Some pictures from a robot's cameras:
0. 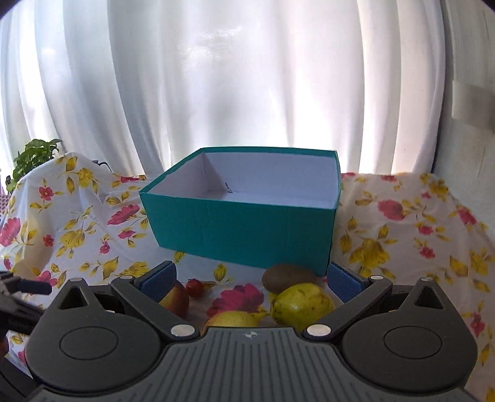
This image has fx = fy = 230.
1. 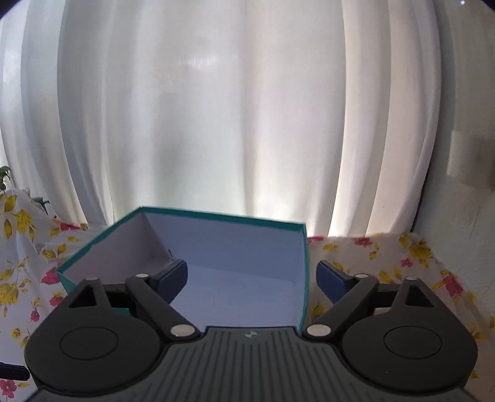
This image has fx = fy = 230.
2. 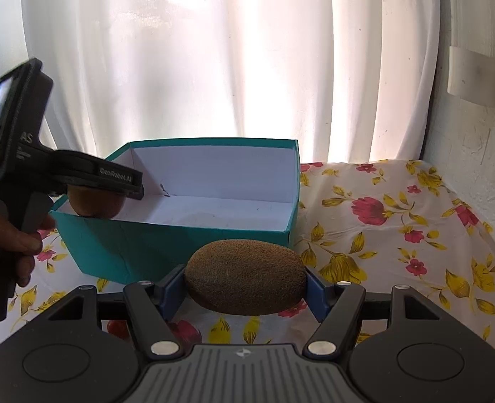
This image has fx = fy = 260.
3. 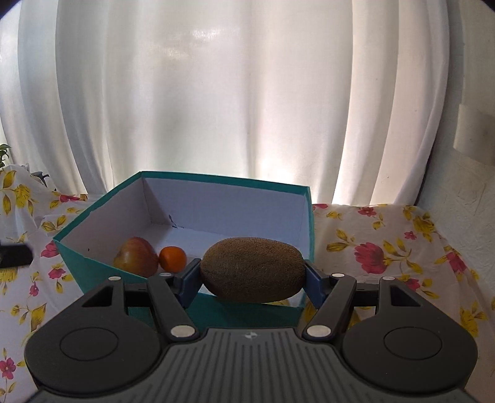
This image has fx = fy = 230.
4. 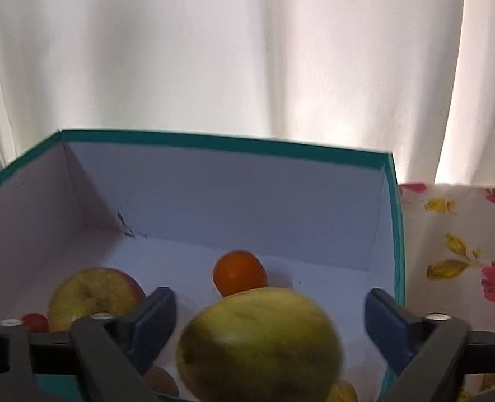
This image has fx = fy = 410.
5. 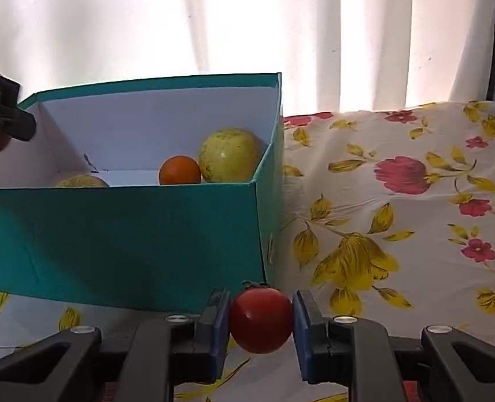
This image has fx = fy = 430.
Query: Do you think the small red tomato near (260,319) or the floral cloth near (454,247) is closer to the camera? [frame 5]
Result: The small red tomato.
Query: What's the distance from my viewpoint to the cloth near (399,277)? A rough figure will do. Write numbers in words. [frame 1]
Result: Three hundred fifty-four millimetres.
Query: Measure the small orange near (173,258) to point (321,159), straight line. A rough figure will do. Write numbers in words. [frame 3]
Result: Three hundred twenty-two millimetres.
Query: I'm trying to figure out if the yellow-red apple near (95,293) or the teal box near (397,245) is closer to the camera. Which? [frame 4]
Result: The teal box.
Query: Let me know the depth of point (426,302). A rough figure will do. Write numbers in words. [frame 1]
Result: Sixty-two millimetres.
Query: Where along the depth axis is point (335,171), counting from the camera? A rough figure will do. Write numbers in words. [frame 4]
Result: Two hundred ninety-one millimetres.
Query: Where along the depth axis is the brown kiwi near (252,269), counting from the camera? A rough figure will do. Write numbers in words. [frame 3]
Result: One hundred fourteen millimetres.
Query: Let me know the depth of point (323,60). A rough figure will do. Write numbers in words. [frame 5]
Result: Five hundred twenty-five millimetres.
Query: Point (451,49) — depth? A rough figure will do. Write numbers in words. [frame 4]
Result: Three hundred forty-one millimetres.
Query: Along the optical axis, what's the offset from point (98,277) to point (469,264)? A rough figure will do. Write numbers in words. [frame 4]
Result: Seventy millimetres.
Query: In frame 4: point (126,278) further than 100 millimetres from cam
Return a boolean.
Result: True
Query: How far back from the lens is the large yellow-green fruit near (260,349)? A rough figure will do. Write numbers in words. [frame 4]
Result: One hundred twelve millimetres.
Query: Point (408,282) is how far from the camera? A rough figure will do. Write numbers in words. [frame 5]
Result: Three hundred eight millimetres.
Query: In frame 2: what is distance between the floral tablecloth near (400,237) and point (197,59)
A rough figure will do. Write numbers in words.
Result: Four hundred forty-one millimetres.
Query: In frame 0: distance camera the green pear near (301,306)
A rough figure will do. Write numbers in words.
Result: Two hundred two millimetres.
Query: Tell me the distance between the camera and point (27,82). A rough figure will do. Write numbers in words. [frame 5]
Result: Five hundred fourteen millimetres.
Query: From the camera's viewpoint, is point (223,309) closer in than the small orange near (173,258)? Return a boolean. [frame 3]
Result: True
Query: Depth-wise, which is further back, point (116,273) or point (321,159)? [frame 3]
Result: Point (321,159).
